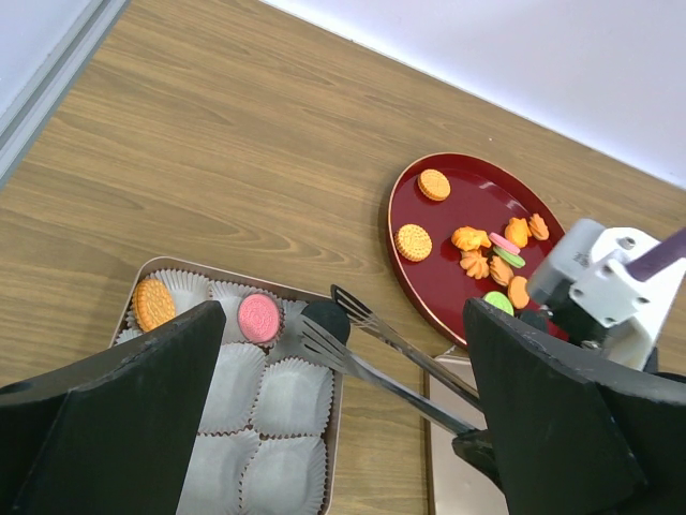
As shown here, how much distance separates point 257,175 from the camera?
48.0 centimetres

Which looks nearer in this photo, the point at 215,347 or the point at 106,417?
the point at 106,417

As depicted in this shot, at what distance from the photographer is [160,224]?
409 millimetres

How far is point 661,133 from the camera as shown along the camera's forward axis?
0.790 m

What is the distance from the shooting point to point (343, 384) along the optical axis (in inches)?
15.97

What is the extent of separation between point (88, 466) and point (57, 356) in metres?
0.317

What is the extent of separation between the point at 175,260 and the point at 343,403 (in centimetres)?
20.5

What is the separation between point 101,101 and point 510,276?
51.8 centimetres

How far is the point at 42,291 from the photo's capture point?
34.5cm

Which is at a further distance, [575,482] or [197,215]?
[197,215]

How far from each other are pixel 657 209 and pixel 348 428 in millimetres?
764

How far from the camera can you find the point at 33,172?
15.21 inches

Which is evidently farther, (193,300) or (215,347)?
(193,300)

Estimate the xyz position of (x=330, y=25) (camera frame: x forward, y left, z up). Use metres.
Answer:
(0.664, 0.026, 0.375)

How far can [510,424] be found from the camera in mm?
107

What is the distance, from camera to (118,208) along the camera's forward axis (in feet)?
1.314

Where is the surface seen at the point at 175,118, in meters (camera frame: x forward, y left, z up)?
(0.473, 0.195, 0.161)
